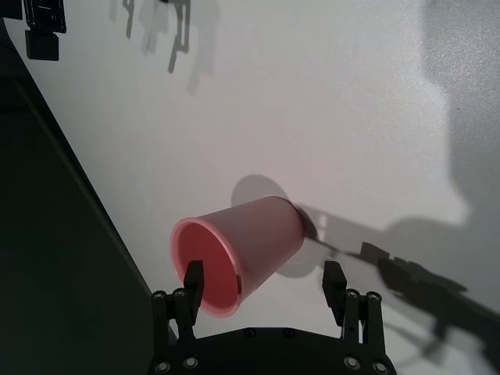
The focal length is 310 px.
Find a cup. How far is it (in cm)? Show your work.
Position in the image: (255, 243)
Opposite edges: (207, 215), (267, 277)
Span in pixels = √((267 − 207)² + (277 − 215)²) = 86 px
Physical span ≈ 5.5 cm
Distance = focal length × physical span / span in pixels = 310 × 5.5 / 86 = 19.8 cm
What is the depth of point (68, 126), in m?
0.513
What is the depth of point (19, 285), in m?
0.789
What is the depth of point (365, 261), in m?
0.206
